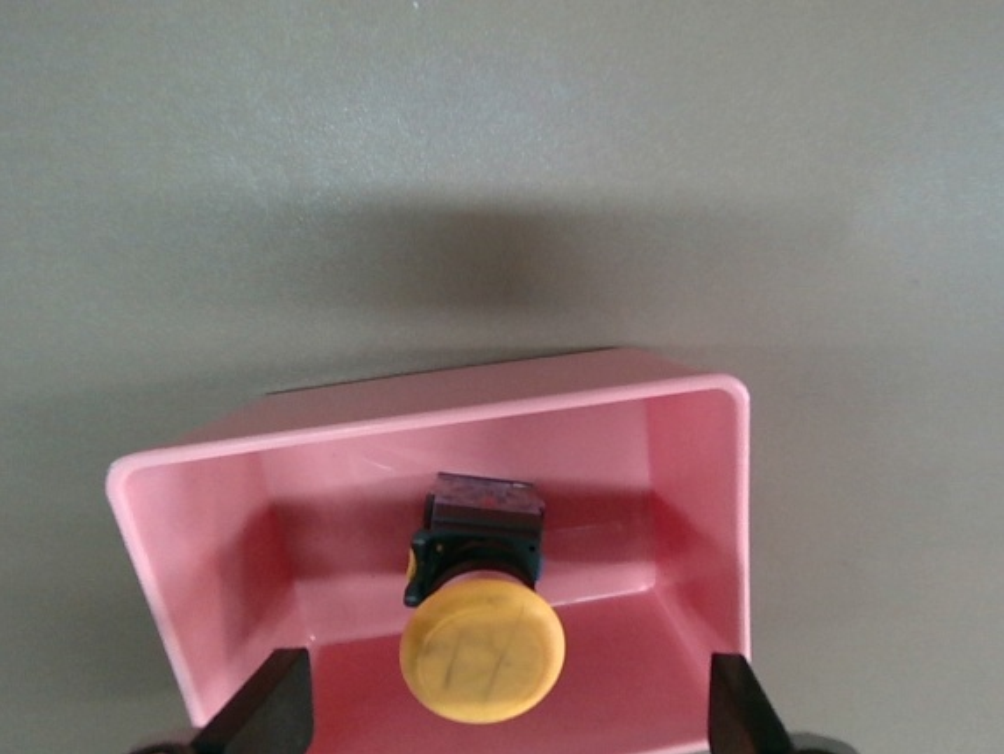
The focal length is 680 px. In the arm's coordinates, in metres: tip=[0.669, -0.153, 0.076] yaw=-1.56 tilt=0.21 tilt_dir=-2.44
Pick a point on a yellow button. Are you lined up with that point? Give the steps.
Yellow button: at (484, 639)
Where the gripper would land: (516, 670)
Offset right in the picture ≈ -0.007 m
Offset up in the picture ≈ 0.012 m
Picture right, in the arm's axes = (cos(yaw), sin(yaw)) = (cos(-1.56), sin(-1.56)) = (0.011, -1.000)
Picture up, in the arm's axes = (-sin(yaw), cos(yaw)) = (1.000, 0.011)
Move = offset right × picture right + offset up × picture up = -0.007 × (0.011, -1.000) + 0.012 × (1.000, 0.011) = (0.012, 0.007) m
Target = tip + move = (0.669, -0.153) + (0.012, 0.007) = (0.681, -0.146) m
Length of the move = √(0.012² + 0.007²) = 0.014 m
Lined up (within 0.02 m)? 0.014 < 0.02, so yes
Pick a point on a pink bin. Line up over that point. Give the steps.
Pink bin: at (267, 526)
Where the gripper would land: (516, 670)
Offset right in the picture ≈ -0.073 m
Offset up in the picture ≈ 0.013 m
Picture right, in the arm's axes = (cos(yaw), sin(yaw)) = (cos(-1.56), sin(-1.56)) = (0.011, -1.000)
Picture up, in the arm's axes = (-sin(yaw), cos(yaw)) = (1.000, 0.011)
Move = offset right × picture right + offset up × picture up = -0.073 × (0.011, -1.000) + 0.013 × (1.000, 0.011) = (0.012, 0.073) m
Target = tip + move = (0.669, -0.153) + (0.012, 0.073) = (0.681, -0.080) m
Length of the move = √(0.012² + 0.073²) = 0.074 m
Lined up before moving (within 0.02 m)? 0.074 ≥ 0.02, so no
